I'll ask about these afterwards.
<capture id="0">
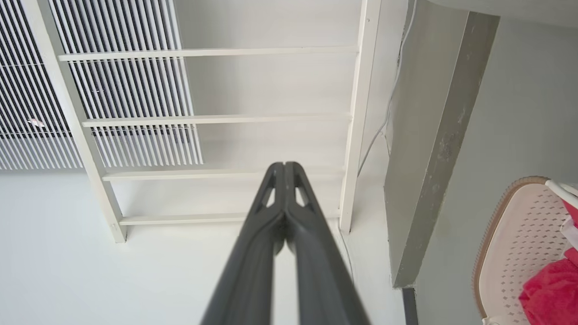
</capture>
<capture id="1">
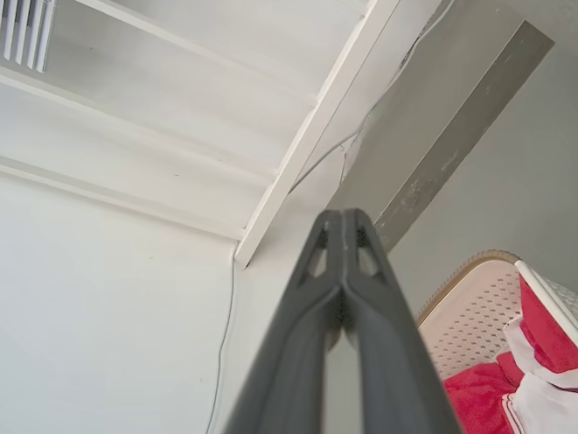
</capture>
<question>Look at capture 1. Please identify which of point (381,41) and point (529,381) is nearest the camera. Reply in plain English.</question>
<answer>Between point (381,41) and point (529,381), the one more in the foreground is point (529,381).</answer>
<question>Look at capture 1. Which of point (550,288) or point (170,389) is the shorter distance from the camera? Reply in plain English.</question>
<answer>Between point (550,288) and point (170,389), the one closer to the camera is point (550,288).</answer>
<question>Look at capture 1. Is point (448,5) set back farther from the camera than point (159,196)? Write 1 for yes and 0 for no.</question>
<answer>0</answer>
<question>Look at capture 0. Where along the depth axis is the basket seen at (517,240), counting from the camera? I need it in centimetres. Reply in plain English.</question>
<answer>The basket seen at (517,240) lies at roughly 46.8 centimeters from the camera.</answer>
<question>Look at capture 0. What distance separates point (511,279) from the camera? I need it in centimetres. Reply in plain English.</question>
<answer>The scene depth at point (511,279) is 49.7 centimeters.</answer>
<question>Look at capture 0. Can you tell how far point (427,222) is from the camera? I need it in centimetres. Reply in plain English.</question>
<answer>The distance between the camera and point (427,222) comes out to 88.7 centimeters.</answer>
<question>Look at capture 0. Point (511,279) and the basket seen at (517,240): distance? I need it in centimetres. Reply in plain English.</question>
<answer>The straight-line distance between point (511,279) and the basket seen at (517,240) is 8.2 centimeters.</answer>
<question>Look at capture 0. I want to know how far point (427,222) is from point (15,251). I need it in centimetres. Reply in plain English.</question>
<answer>The Euclidean distance from point (427,222) to point (15,251) measures 146.9 centimeters.</answer>
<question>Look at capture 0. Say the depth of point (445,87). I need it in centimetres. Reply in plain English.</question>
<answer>The distance between the camera and point (445,87) comes out to 68.0 centimeters.</answer>
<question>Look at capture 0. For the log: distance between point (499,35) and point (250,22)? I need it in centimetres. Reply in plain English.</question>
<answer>Point (499,35) and point (250,22) are 69.3 centimeters apart.</answer>
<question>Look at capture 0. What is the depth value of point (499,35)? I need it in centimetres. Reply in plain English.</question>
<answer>Seen from the camera, point (499,35) lies at a depth of 59.2 centimeters.</answer>
